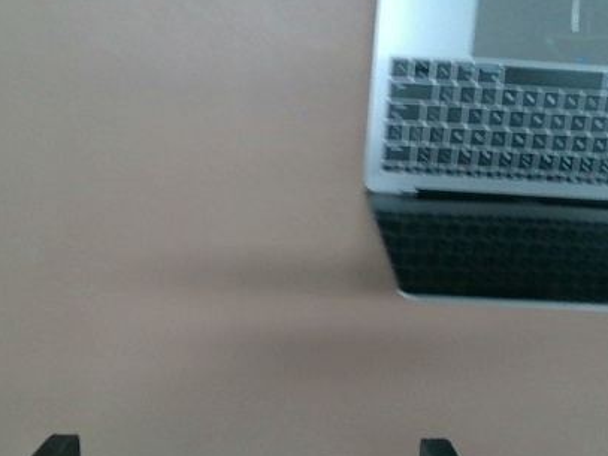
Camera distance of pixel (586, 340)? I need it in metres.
As far as I can tell, pixel (586, 340) is 0.581m from the camera.
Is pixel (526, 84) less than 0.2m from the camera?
No.
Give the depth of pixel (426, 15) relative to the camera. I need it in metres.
Seen from the camera, pixel (426, 15) lies at a depth of 0.504m.
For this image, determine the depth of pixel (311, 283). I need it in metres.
The distance between the lens and pixel (311, 283) is 0.558m.
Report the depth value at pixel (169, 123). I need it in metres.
As far as I can tell, pixel (169, 123) is 0.521m from the camera.
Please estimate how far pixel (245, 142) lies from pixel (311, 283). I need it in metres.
Taking depth into account, pixel (245, 142) and pixel (311, 283) are 0.147m apart.
